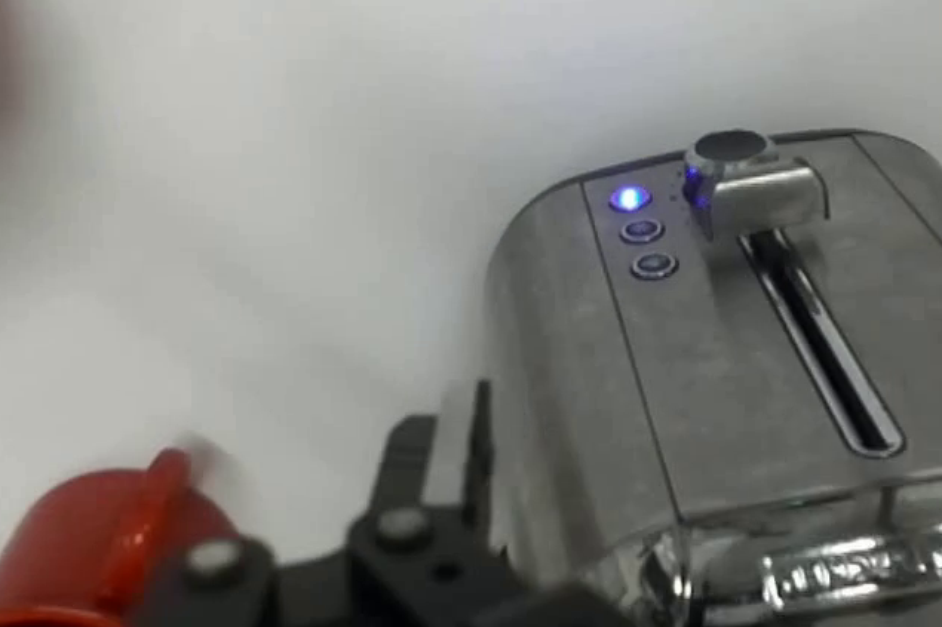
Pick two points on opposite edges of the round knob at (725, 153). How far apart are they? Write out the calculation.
Actual size ≈ 2.3 cm
Opposite edges: (684, 179), (760, 133)
Size in pixels = √((760 - 684)² + (179 - 133)²) = 89 px
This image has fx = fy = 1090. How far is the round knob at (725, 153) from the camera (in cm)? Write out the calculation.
Depth = focal length × actual size / size in pixels = 1090 × 2.3 / 89 = 28.2 cm
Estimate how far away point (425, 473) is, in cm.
13.3
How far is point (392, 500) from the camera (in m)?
0.125
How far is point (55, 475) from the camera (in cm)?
37.7
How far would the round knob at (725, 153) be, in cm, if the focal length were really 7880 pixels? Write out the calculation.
Depth = focal length × actual size / size in pixels = 7880 × 2.3 / 89 = 203.6 cm
